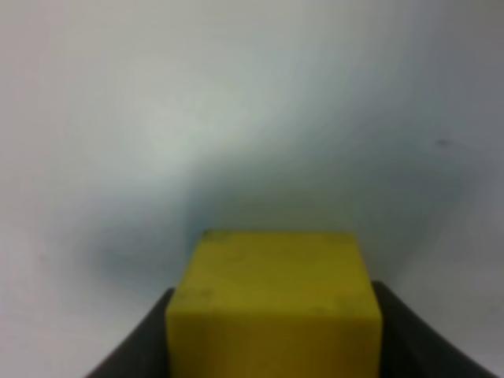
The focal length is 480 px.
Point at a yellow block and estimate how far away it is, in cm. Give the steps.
Position in the image: (268, 305)
Opposite edges: (169, 304), (376, 304)
Apparent span = 376 - 169 = 207 px
Actual span: about 4.4 cm
Depth = focal length * actual span / apparent span = 480 * 4.4 / 207 = 10.2 cm
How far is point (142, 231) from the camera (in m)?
0.127
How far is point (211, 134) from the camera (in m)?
0.116
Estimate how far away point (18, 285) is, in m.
0.132
